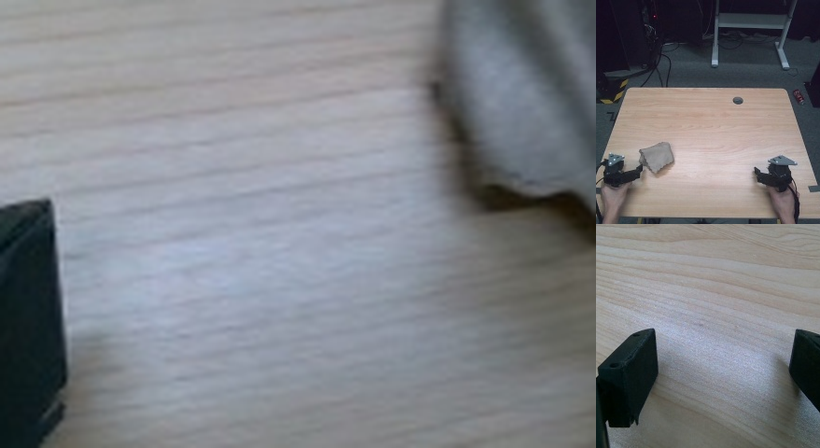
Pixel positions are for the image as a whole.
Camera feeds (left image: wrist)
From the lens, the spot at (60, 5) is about 13.1 cm away.
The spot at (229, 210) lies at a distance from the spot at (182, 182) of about 0.8 cm.
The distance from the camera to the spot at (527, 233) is 11.9 cm.
